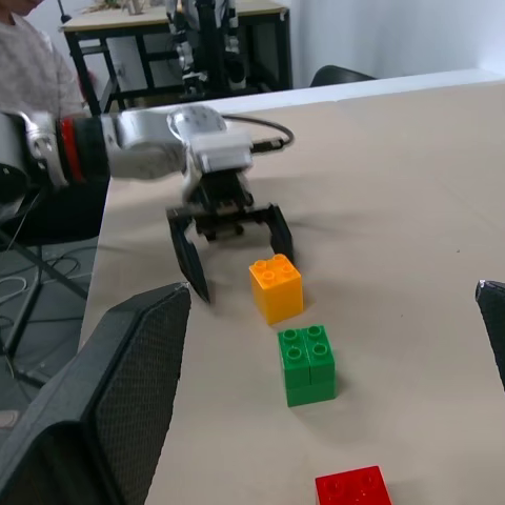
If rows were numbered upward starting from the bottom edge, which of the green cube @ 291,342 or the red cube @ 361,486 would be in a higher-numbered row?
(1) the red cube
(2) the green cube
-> (2) the green cube
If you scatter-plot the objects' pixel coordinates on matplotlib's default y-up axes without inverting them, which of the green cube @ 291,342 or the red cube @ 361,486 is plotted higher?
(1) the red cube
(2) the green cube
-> (1) the red cube
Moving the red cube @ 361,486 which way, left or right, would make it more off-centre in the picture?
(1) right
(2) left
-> (1) right
